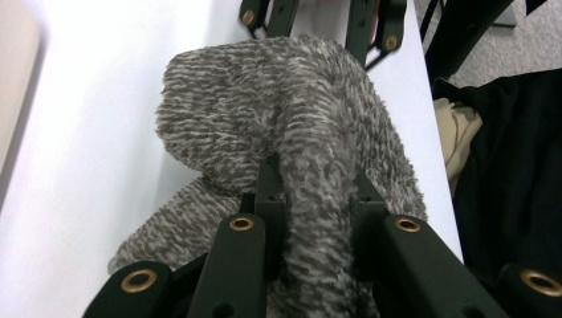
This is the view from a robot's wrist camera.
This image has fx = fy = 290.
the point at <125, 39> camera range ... 218 millimeters
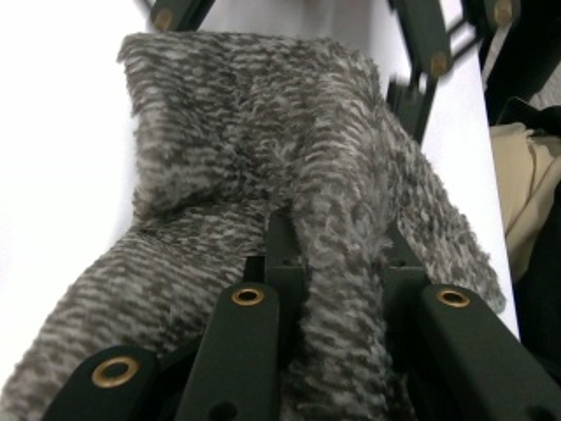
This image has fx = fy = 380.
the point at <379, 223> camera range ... 83 millimeters
